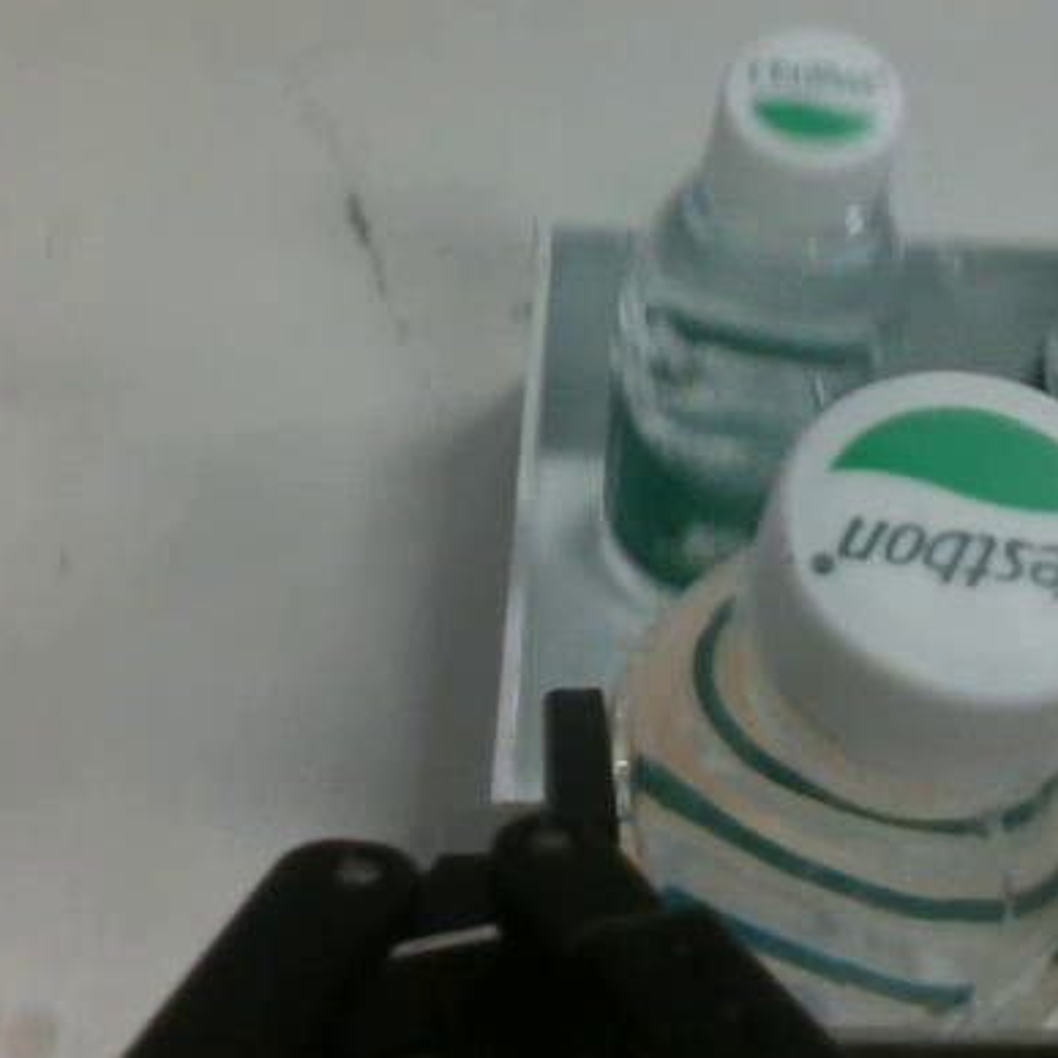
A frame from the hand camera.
Is the width of the white-and-green cap at x=808, y=110 smaller than 60 millimetres? Answer yes or no.
Yes
To drag the white-and-green cap at x=808, y=110 across to the bottle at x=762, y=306, does it go up or down in the image?
Down
which way must the bottle travel sideways to end up centred in the photo?
Left
